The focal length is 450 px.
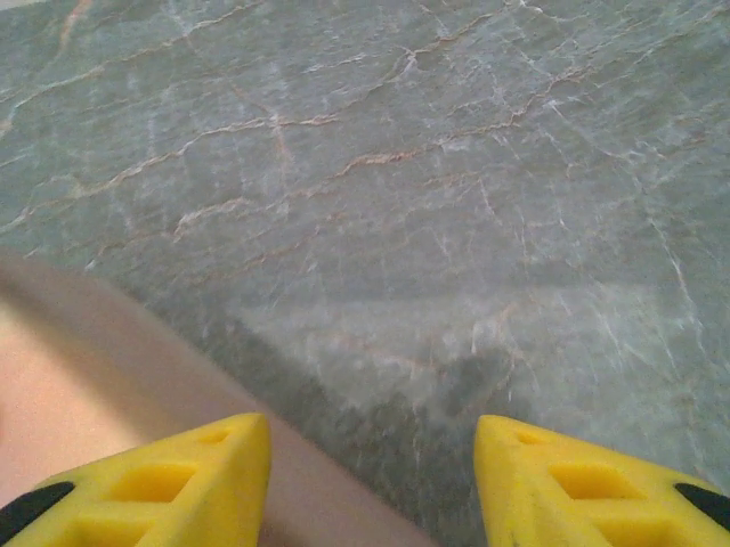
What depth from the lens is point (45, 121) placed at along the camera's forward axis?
24.2 centimetres

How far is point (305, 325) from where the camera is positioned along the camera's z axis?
0.182 meters

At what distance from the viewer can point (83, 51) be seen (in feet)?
0.816

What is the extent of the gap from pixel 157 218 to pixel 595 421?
0.203 metres

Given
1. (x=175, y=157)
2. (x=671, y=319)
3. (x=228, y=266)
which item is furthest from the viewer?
(x=175, y=157)

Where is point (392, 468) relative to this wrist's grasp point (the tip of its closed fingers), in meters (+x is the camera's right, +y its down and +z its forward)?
(0.008, 0.038, 0.069)

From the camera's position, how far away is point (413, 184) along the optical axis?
0.187 m

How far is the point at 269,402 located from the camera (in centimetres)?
17.8

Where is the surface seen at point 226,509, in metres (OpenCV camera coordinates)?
(-0.023, 0.038, 0.070)

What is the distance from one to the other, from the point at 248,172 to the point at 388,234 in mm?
74

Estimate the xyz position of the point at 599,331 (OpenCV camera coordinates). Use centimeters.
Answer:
(8.2, 2.2, 15.8)

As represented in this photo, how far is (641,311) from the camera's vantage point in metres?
0.157

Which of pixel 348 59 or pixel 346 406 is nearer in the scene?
pixel 346 406

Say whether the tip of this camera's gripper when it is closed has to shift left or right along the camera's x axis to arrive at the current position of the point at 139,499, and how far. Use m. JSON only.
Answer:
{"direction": "left", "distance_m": 0.037}

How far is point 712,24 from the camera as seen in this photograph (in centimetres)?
17.5

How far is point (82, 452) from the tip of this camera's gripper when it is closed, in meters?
0.063

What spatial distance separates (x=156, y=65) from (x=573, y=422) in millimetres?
257

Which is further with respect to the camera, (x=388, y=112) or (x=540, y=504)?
(x=388, y=112)

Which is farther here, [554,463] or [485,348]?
[485,348]

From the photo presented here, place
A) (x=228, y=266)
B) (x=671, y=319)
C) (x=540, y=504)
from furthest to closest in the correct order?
(x=228, y=266)
(x=671, y=319)
(x=540, y=504)

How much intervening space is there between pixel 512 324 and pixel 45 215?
23.3 cm

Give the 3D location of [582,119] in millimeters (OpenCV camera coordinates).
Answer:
(85, -60, 178)

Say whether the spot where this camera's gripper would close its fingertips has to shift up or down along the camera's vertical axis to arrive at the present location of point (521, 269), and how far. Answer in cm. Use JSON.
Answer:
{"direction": "up", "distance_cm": 3.5}

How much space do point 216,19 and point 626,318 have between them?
24.0 cm

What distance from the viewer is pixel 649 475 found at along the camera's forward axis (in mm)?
66

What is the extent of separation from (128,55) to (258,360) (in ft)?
0.609

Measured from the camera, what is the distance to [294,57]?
0.216 metres
